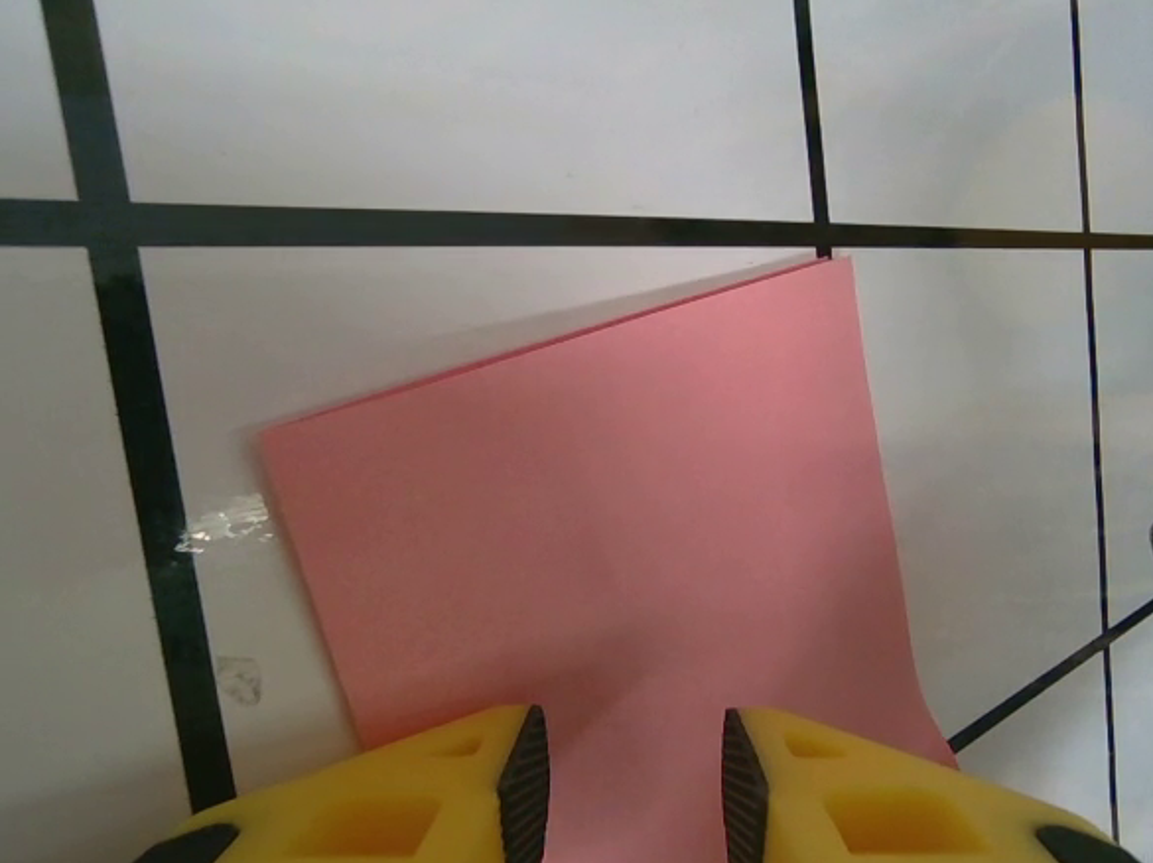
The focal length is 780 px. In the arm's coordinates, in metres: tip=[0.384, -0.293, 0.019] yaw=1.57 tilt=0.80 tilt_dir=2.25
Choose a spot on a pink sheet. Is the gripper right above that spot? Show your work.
Pink sheet: pixel (619, 527)
Where the gripper would land: (585, 720)
Error right in the image ≈ 0.005 m
Error up in the image ≈ 0.025 m
Image right, in the arm's axes = (cos(yaw), sin(yaw)) = (cos(1.57), sin(1.57)) = (0.001, 1.000)
Image up, in the arm's axes = (-sin(yaw), cos(yaw)) = (-1.000, 0.001)
Move = error right · image right + error up · image up = 0.005 · (0.001, 1.000) + 0.025 · (-1.000, 0.001) = (-0.025, 0.005) m
New position = tip + move = (0.384, -0.293) + (-0.025, 0.005) = (0.359, -0.288) m
Distance to move = √((-0.025)² + 0.005²) = 0.025 m
Lined up (within 0.02 m)? 0.025 ≥ 0.02, so no
